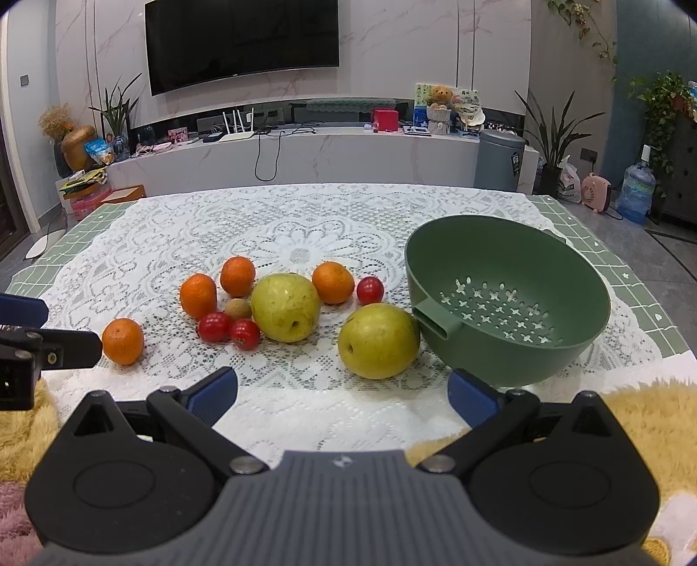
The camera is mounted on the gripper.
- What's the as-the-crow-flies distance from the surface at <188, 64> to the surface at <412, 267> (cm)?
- 207.7 centimeters
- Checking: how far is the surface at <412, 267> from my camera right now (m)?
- 0.290 meters
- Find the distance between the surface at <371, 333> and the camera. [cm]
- 23.8 centimeters
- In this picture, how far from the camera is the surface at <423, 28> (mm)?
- 1395 millimeters
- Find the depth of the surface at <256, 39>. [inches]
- 55.3 inches
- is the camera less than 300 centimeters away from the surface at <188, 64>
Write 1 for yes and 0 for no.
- 1
